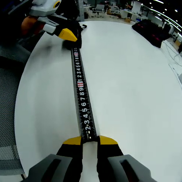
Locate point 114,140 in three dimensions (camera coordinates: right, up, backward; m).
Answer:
(0.029, -0.060, -0.081)

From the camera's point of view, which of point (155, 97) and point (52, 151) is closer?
point (52, 151)

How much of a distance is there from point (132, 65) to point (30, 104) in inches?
10.72

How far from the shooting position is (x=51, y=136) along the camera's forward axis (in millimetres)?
119

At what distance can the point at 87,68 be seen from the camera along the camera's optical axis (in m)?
0.182

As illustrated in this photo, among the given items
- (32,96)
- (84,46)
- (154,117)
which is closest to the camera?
(154,117)

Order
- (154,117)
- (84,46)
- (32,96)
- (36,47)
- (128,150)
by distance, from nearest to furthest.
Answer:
(128,150), (154,117), (32,96), (84,46), (36,47)

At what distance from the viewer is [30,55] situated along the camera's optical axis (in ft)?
0.801

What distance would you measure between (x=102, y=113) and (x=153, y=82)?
0.528 ft

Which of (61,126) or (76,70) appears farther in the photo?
(76,70)

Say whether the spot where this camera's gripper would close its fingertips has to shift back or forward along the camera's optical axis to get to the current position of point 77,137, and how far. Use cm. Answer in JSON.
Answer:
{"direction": "back", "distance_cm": 2.8}

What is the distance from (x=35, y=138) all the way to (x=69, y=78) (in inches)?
5.96

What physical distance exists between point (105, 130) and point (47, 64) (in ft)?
0.733

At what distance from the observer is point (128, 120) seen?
13.0 centimetres

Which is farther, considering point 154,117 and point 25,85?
point 25,85

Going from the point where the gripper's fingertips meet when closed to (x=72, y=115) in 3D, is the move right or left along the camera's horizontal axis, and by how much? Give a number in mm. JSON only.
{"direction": "left", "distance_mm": 36}

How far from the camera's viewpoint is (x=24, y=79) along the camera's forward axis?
18.6cm

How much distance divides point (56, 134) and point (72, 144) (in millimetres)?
66

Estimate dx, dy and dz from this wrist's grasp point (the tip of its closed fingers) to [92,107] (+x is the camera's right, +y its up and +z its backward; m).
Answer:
(0.000, 0.040, -0.021)

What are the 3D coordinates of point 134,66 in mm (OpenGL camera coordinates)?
(115, 68, -185)

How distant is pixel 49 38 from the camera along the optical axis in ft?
0.960

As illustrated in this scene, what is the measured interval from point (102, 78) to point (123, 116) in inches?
3.43

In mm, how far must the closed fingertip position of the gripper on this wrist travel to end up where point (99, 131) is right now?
12

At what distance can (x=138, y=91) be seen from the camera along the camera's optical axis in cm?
15.4

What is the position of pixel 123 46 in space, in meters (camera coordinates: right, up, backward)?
(0.106, 0.148, -0.222)

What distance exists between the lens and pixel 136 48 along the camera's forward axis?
8.78 inches

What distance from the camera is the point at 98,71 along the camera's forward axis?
0.177m
